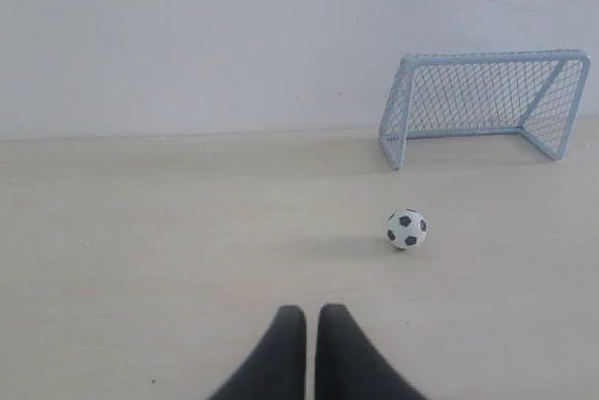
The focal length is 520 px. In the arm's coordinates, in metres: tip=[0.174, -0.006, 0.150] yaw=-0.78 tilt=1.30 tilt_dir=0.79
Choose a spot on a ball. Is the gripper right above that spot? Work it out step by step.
Ball: at (407, 227)
Going straight down, the gripper lands: below the picture
Offset right in the picture ≈ 0.080 m
Offset up in the picture ≈ 0.279 m
Picture right, in the arm's axes = (cos(yaw), sin(yaw)) = (cos(-0.78), sin(-0.78)) = (0.711, -0.703)
Picture up, in the arm's axes = (-sin(yaw), cos(yaw)) = (0.703, 0.711)
Move = offset right × picture right + offset up × picture up = 0.080 × (0.711, -0.703) + 0.279 × (0.703, 0.711) = (0.253, 0.142) m
Goal = tip + move = (0.174, -0.006) + (0.253, 0.142) = (0.427, 0.136) m
Distance to move = √(0.253² + 0.142²) = 0.290 m
Lined up (within 0.02 m)? 0.290 ≥ 0.02, so no
